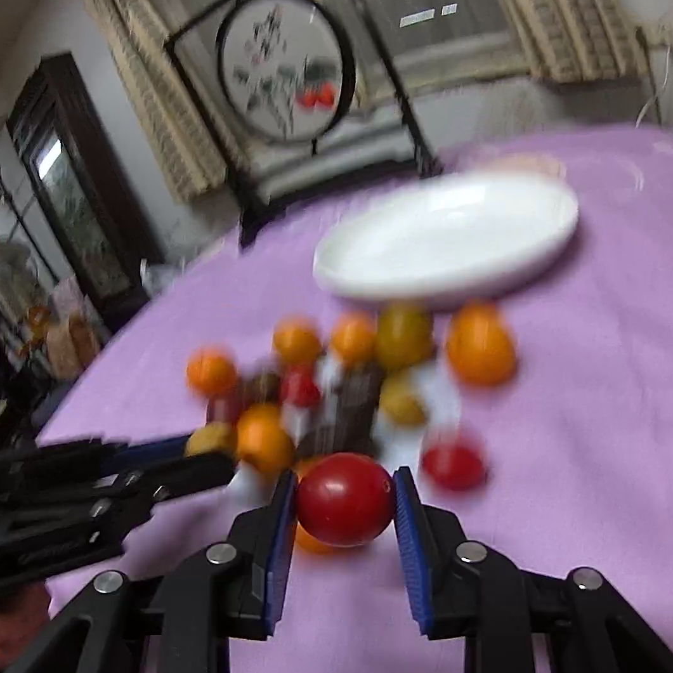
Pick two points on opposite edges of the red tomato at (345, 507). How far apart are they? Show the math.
Real size ≈ 2.9 cm
Endpoints: (341, 453), (348, 548)
Size in pixels = sqrt((348 - 341)^2 + (548 - 453)^2) = 95 px
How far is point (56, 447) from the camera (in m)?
0.16
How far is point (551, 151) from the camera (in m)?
0.44
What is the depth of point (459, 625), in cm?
6.2
